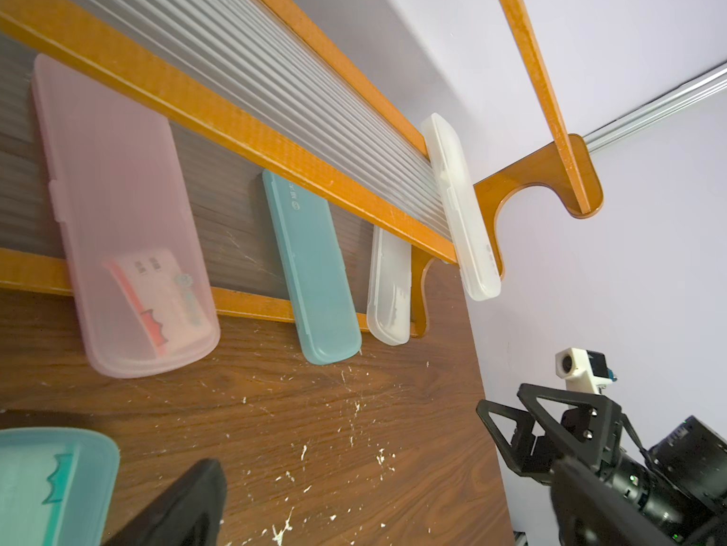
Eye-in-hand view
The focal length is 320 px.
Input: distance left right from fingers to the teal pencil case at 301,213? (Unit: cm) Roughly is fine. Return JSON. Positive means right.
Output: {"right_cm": -11}
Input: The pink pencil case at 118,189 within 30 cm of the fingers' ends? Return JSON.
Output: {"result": true}
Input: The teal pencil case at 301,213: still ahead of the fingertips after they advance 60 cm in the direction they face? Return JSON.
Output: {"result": false}
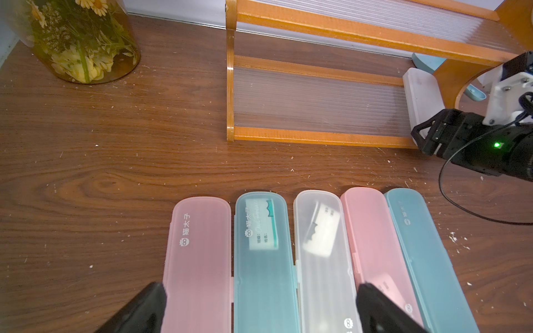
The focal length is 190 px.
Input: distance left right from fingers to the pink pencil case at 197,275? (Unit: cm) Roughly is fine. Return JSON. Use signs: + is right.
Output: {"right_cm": -8}
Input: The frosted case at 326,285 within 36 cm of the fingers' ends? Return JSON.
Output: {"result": true}
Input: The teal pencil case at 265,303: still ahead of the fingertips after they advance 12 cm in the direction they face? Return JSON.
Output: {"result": false}
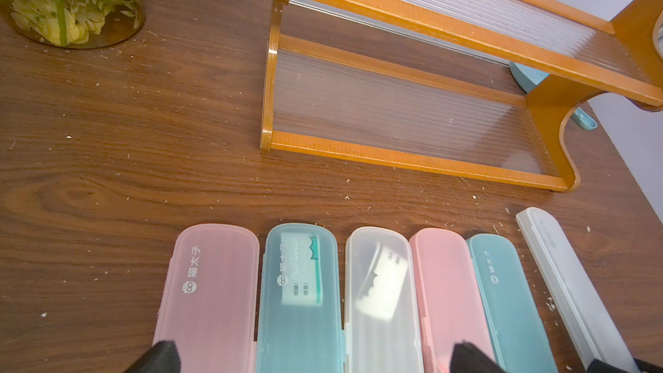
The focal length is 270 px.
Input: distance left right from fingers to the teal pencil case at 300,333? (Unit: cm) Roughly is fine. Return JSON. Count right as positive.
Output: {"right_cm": -2}
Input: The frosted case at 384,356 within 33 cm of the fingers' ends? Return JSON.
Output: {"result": true}
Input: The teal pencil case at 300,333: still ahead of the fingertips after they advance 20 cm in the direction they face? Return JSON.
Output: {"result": false}
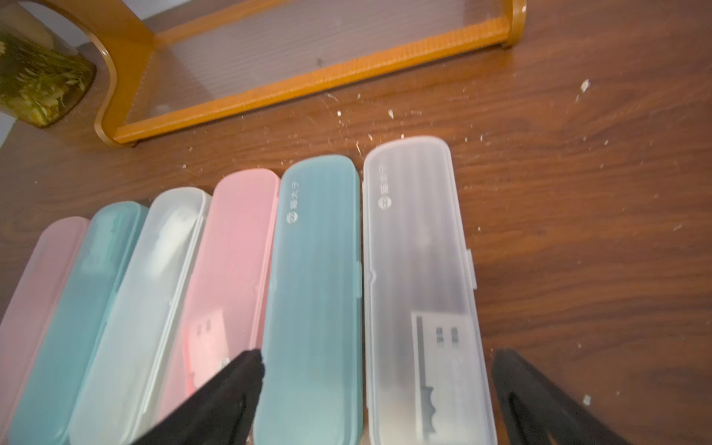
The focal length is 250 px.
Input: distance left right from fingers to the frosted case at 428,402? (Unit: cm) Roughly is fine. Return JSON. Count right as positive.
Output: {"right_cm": 4}
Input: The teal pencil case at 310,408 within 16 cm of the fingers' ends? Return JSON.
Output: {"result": true}
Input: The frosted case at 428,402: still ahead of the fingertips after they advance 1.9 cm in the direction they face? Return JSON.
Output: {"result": true}
